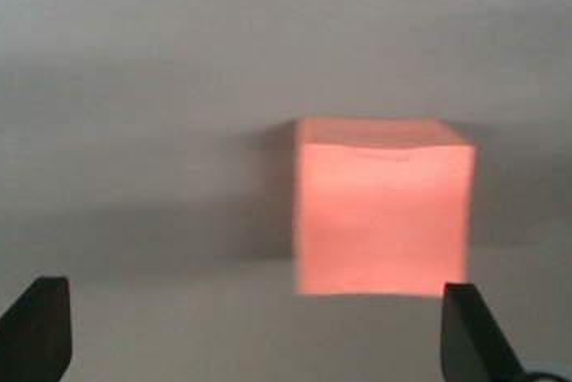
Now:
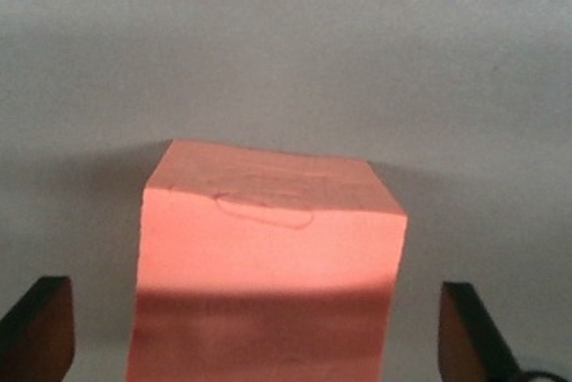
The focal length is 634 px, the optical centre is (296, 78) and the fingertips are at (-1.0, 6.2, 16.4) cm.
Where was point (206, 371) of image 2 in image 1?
[352, 259]
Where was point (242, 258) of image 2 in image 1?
[368, 183]
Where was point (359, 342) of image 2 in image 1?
[448, 242]
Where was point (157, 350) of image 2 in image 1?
[320, 248]
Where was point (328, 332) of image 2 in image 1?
[428, 234]
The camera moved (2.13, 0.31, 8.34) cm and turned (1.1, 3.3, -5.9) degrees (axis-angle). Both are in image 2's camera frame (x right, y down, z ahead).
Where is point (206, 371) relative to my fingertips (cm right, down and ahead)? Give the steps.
In image 1: (352, 259)
Lens distortion: small
With the camera's turn undone = (352, 259) rotated by (-1.1, -3.3, 5.9) degrees = (296, 275)
Parallax in y = 275 - 371 = -96 px
Pixels from centre = 275 - 78 = 197 px
Depth = (focal length * move down - pixels from centre * move ahead) / parallax = (634 * 0.31 - 197 * 8.34) / (-96) = (196.54 - 1642.98) / (-96) = -1446.44 / (-96) = 15.1 cm
Right of the camera = (x - centre x) * depth / focal length = (206 - 296) * 15.1 / 634 = -2.1 cm
Down from the camera = (y - centre y) * depth / focal length = (371 - 78) * 15.1 / 634 = 7.0 cm
From the fingertips = (right, down, depth) - fingertips = (-2.1, 7.0, 15.1) - (-1.0, 6.2, 16.4) = (-1.1, 0.8, -1.3) cm
Is that point where the fingertips would close? yes
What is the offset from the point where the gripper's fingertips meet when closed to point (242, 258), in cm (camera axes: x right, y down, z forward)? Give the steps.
In image 1: (368, 183)
Lens distortion: small
With the camera's turn undone = (368, 183) rotated by (-1.1, -3.3, 5.9) degrees = (320, 200)
Parallax in x = 320 - 242 = 78 px
Pixels from centre = 320 - 296 = 24 px
Depth = (focal length * move right - pixels from centre * move ahead) / parallax = (634 * 2.13 - 24 * 8.34) / 78 = (1350.42 - 200.16) / 78 = 1150.26 / 78 = 14.7 cm
Right of the camera = (x - centre x) * depth / focal length = (242 - 296) * 14.7 / 634 = -1.3 cm
Down from the camera = (y - centre y) * depth / focal length = (258 - 78) * 14.7 / 634 = 4.2 cm
From the fingertips = (right, down, depth) - fingertips = (-1.3, 4.2, 14.7) - (-1.0, 6.2, 16.4) = (-0.3, -2.0, -1.7) cm
Is that point where the fingertips would close? no
